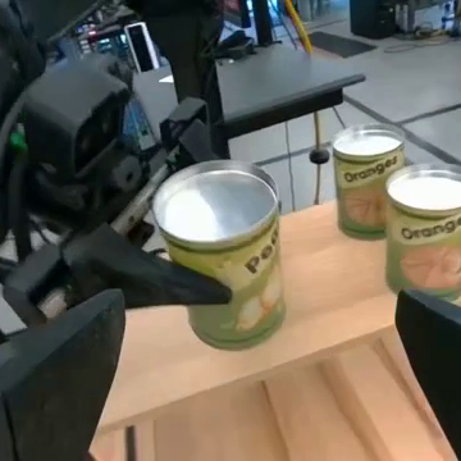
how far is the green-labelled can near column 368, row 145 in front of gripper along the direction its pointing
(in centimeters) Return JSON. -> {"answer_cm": 30.0}
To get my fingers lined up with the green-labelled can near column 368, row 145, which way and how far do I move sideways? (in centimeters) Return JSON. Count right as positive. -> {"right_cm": 12.1}
